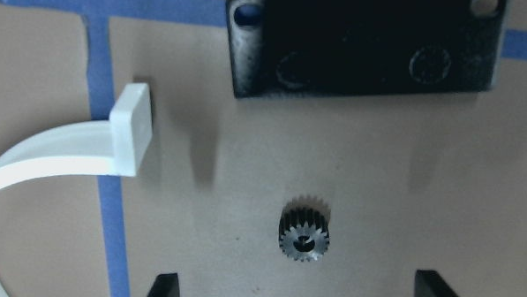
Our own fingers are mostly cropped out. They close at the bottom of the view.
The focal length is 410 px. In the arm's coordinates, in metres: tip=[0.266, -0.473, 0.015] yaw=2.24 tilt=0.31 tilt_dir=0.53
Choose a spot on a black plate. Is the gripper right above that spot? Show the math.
Black plate: pixel (366, 32)
Spot straight below the gripper: (293, 255)
Error right in the image ~ 0.022 m
Error up in the image ~ 0.094 m
Image right, in the arm's axes = (cos(yaw), sin(yaw)) = (cos(2.24), sin(2.24)) = (-0.620, 0.784)
Image up, in the arm's axes = (-sin(yaw), cos(yaw)) = (-0.784, -0.620)
Move = error right * image right + error up * image up = 0.022 * (-0.620, 0.784) + 0.094 * (-0.784, -0.620) = (-0.087, -0.041) m
Goal = tip + move = (0.266, -0.473) + (-0.087, -0.041) = (0.179, -0.514) m
Distance to move = sqrt((-0.087)**2 + (-0.041)**2) = 0.096 m
Lined up (within 0.02 m)? 0.096 >= 0.02, so no
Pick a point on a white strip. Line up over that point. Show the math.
White strip: pixel (57, 153)
Spot straight below the gripper: (293, 255)
Error right in the image ~ -0.085 m
Error up in the image ~ 0.055 m
Image right, in the arm's axes = (cos(yaw), sin(yaw)) = (cos(2.24), sin(2.24)) = (-0.620, 0.784)
Image up, in the arm's axes = (-sin(yaw), cos(yaw)) = (-0.784, -0.620)
Move = error right * image right + error up * image up = -0.085 * (-0.620, 0.784) + 0.055 * (-0.784, -0.620) = (0.010, -0.101) m
Goal = tip + move = (0.266, -0.473) + (0.010, -0.101) = (0.276, -0.574) m
Distance to move = sqrt(0.010**2 + (-0.101)**2) = 0.101 m
Lined up already (within 0.02 m)? 0.101 >= 0.02, so no
